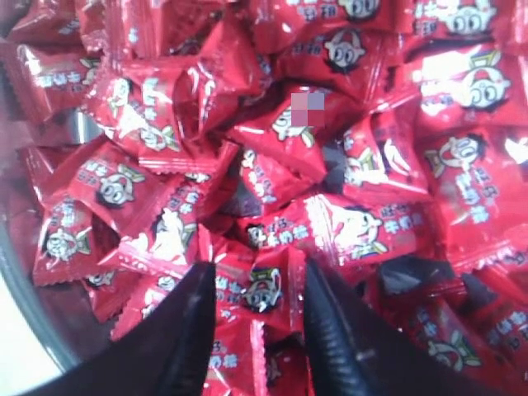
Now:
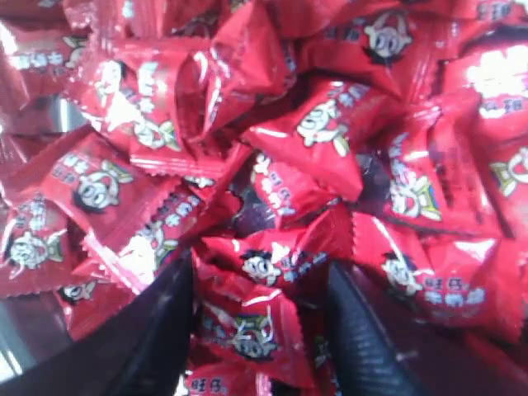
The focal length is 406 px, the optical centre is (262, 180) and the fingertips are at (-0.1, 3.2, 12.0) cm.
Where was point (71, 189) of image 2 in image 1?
[94, 189]
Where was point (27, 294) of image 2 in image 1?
[62, 282]
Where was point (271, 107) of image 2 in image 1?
[253, 111]
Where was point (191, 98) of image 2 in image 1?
[186, 106]
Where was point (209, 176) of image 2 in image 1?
[205, 172]
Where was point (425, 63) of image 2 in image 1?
[377, 70]
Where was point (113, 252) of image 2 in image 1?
[132, 240]
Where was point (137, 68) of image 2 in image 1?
[141, 84]
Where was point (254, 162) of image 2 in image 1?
[241, 158]
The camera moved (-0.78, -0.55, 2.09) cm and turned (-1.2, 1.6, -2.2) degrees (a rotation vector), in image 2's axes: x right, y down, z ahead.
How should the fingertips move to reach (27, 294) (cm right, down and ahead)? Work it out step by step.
In image 1: (62, 282)
Lens distortion: small
With the camera's turn undone = (62, 282) rotated by (1.2, -1.6, 2.2) degrees = (45, 266)
Disparity in y = 266 - 294 = -28 px
Pixels from centre = 266 - 180 = 86 px
Depth = (focal length * move down - pixels from centre * move ahead) / disparity = (406 * (-0.55) - 86 * 2.09) / (-28) = (-223.3 - 179.74) / (-28) = -403.04 / (-28) = 14.4 cm
Right of the camera = (x - centre x) * depth / focal length = (27 - 262) * 14.4 / 406 = -8.3 cm
Down from the camera = (y - centre y) * depth / focal length = (294 - 180) * 14.4 / 406 = 4.0 cm
Offset = (right, down, depth) - fingertips = (-8.3, 4.0, 14.4) - (-0.1, 3.2, 12.0) = (-8.2, 0.8, 2.4) cm
Between the fingers? no
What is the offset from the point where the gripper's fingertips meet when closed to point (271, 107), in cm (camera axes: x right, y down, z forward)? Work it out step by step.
In image 1: (253, 111)
Lens distortion: small
With the camera's turn undone = (253, 111) rotated by (1.2, -1.6, 2.2) degrees = (244, 102)
Disparity in x = 244 - 271 = -27 px
Pixels from centre = 244 - 262 = -18 px
Depth = (focal length * move right - pixels from centre * move ahead) / disparity = (406 * (-0.78) - (-18) * 2.09) / (-27) = (-316.68 - (-37.62)) / (-27) = -279.06 / (-27) = 10.3 cm
Right of the camera = (x - centre x) * depth / focal length = (271 - 262) * 10.3 / 406 = 0.2 cm
Down from the camera = (y - centre y) * depth / focal length = (107 - 180) * 10.3 / 406 = -1.9 cm
Offset = (right, down, depth) - fingertips = (0.2, -1.9, 10.3) - (-0.1, 3.2, 12.0) = (0.3, -5.1, -1.7) cm
Between the fingers? no
